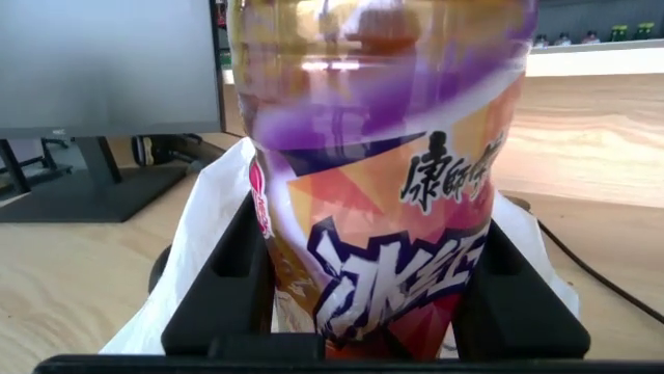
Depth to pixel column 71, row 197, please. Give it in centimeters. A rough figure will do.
Estimated at 53 cm.
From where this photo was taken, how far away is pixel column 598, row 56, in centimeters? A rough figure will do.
Approximately 26 cm.
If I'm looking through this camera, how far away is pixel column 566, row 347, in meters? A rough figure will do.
The depth is 0.06 m.
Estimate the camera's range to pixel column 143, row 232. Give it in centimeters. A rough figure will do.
About 44 cm from the camera.
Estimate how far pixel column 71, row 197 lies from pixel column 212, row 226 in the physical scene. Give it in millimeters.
That's roughly 414 mm.
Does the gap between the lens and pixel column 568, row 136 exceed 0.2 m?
yes
